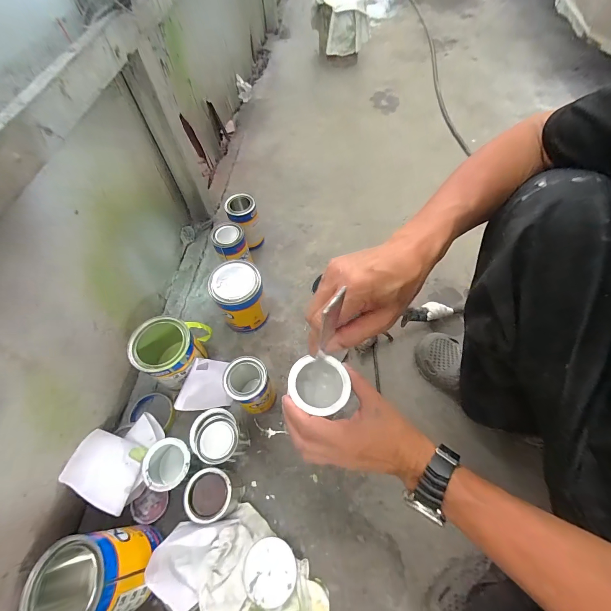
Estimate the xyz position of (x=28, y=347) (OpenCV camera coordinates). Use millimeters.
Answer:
(-355, 54, 384)

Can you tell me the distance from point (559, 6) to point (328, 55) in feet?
2.619

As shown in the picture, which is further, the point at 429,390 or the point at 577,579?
the point at 429,390

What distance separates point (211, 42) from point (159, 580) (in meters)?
1.243

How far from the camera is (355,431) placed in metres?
0.313

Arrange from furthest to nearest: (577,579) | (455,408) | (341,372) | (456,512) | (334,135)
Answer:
(334,135), (455,408), (341,372), (456,512), (577,579)

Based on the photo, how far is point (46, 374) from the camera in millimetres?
416

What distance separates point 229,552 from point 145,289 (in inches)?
20.86

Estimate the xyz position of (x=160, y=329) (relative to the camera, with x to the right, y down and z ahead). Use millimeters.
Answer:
(-279, 46, 576)

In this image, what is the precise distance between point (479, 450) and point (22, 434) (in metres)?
0.708

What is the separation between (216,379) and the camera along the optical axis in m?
0.575

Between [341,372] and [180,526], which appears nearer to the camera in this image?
[341,372]

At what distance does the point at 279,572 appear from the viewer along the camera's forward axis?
0.439 meters

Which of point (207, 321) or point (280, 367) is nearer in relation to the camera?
point (280, 367)

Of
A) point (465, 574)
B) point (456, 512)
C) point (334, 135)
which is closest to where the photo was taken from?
point (456, 512)

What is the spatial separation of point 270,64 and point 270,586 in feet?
5.306

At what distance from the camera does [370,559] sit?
18.78 inches

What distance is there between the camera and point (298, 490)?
1.748 ft

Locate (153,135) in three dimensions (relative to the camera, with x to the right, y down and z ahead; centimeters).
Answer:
(-31.8, -35.6, 62.8)

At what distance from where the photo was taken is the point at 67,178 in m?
0.410

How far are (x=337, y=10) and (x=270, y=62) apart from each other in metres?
0.314

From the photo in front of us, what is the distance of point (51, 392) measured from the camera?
427mm

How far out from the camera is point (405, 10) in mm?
1485
